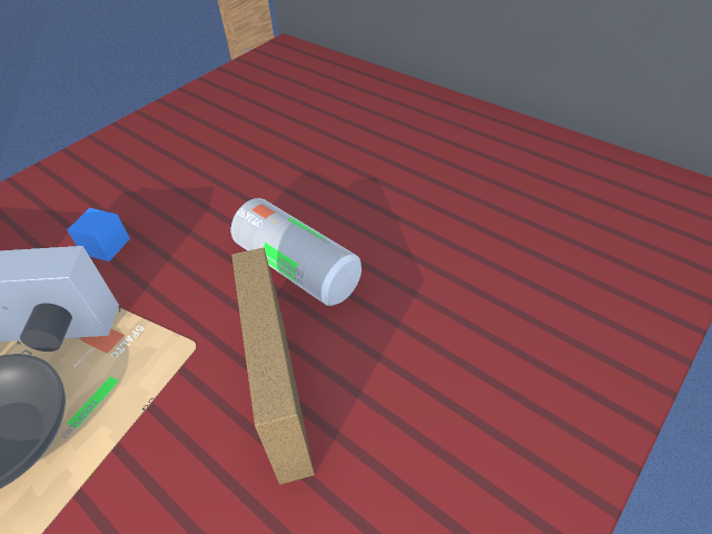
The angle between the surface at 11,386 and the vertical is 54 deg.
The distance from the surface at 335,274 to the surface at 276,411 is 16.3 cm.
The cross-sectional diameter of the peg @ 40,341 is 3.1 cm.
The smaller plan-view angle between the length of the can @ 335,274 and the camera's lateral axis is 42 deg.
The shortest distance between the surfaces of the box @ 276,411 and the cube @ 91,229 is 18.7 cm.
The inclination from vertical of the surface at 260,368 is 90 deg.
